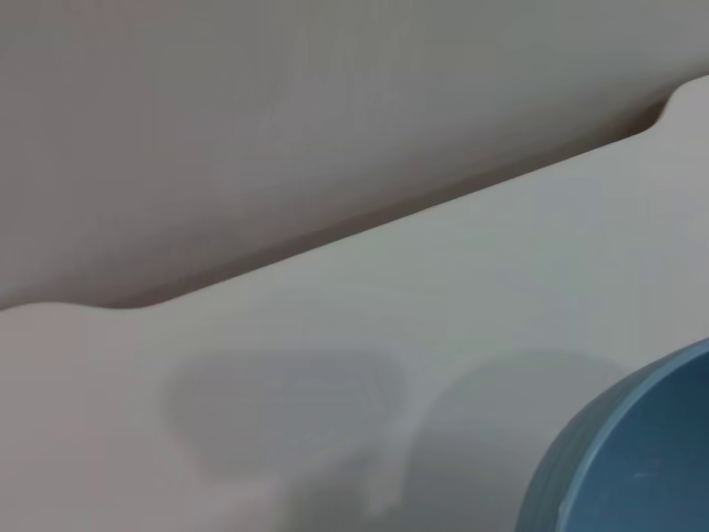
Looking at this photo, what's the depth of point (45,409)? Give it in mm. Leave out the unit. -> 287
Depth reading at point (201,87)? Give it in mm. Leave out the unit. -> 277
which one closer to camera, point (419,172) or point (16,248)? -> point (16,248)
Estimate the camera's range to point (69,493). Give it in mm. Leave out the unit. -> 268
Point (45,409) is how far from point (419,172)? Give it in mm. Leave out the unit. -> 229
